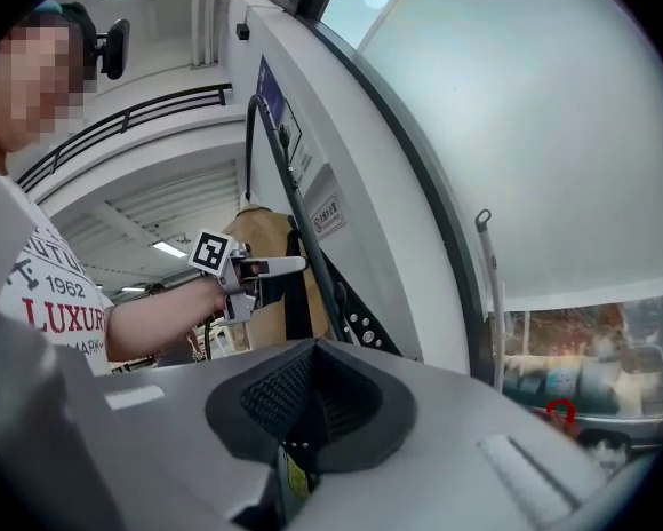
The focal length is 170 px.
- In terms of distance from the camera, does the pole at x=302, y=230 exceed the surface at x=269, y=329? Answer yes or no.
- No.
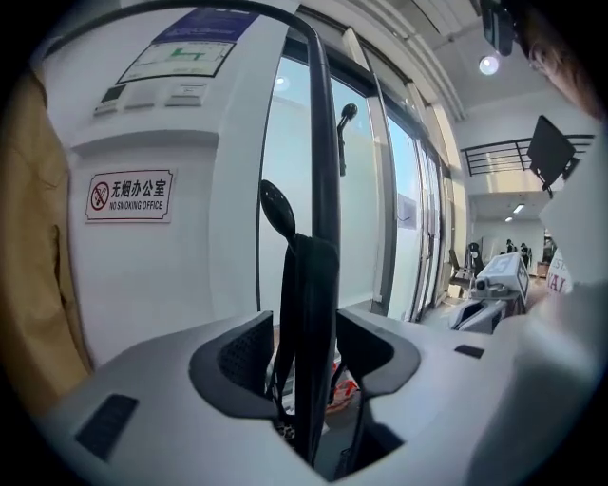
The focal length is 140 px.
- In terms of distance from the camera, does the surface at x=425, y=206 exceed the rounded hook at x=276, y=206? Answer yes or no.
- Yes.
